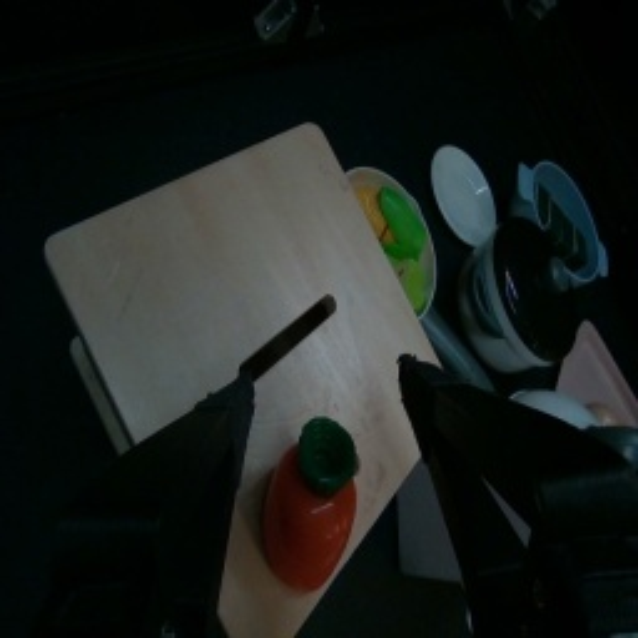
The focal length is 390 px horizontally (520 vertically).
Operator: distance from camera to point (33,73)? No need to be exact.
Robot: 27 cm.
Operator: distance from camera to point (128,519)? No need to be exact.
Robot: 7 cm.
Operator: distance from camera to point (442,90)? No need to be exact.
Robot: 48 cm.
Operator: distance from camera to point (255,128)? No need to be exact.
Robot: 35 cm.
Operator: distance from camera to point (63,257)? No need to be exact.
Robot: 17 cm.
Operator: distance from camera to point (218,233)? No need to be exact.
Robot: 20 cm.
